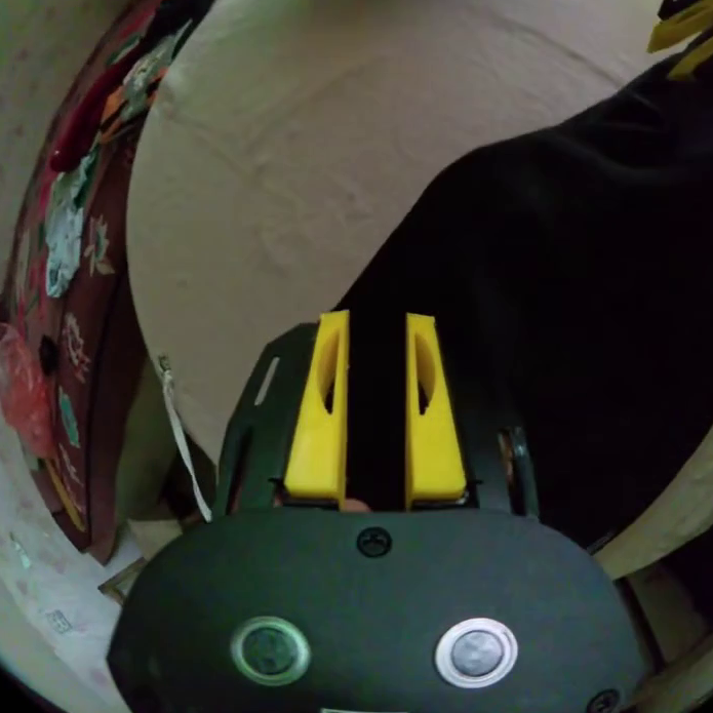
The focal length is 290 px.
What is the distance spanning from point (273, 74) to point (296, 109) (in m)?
0.08

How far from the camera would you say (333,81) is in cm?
19.8

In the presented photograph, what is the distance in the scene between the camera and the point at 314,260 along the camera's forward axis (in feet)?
0.74

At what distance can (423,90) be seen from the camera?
0.18 meters

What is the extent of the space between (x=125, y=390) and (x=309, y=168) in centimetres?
82.1

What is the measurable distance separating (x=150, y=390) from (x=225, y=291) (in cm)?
74.8

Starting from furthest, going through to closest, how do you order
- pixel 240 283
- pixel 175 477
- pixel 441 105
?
pixel 175 477
pixel 240 283
pixel 441 105

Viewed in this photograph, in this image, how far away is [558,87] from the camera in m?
0.14

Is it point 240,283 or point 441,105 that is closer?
point 441,105

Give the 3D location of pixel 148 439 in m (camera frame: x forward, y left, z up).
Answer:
(0.959, 0.820, -0.347)

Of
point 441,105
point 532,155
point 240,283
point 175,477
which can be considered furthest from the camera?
point 175,477

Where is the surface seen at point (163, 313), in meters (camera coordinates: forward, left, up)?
(0.299, 0.230, 0.044)

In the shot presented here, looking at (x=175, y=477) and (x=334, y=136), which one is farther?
(x=175, y=477)

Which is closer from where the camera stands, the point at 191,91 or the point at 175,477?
the point at 191,91

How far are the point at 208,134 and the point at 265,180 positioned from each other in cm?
13.1

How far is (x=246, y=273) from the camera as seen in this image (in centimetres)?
25.1

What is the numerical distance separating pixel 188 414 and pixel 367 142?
336 millimetres

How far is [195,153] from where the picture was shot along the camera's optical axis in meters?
0.26

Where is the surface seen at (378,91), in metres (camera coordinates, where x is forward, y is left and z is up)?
(0.188, -0.015, 0.234)

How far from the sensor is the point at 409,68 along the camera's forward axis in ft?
0.57

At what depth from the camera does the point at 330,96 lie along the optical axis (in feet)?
0.66

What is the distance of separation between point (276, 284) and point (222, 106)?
0.25 m

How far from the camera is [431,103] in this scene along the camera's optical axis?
0.577 feet
